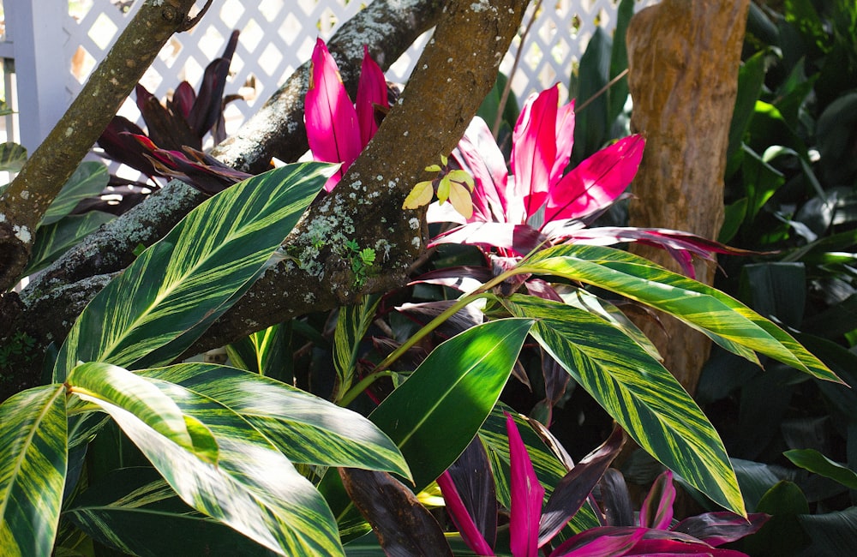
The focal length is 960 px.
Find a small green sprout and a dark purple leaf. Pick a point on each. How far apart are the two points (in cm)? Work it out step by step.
Small green sprout: pixel (444, 189), depth ≈ 113.0 cm
Dark purple leaf: pixel (578, 487), depth ≈ 105.0 cm
Gap in the image plane ≈ 36.2 cm
Depth gap = 113.0 - 105.0 = 8.0 cm
Total distance = √(gap in the image plane² + depth gap²) = √(36.2² + 8.0²) = 37.1 cm
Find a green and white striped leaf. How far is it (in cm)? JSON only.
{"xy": [677, 302], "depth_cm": 94.2}
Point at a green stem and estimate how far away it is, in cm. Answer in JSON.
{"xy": [419, 336], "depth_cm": 118.6}
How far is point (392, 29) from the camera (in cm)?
177.8
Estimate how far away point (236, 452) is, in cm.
80.5
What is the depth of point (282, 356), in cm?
138.1
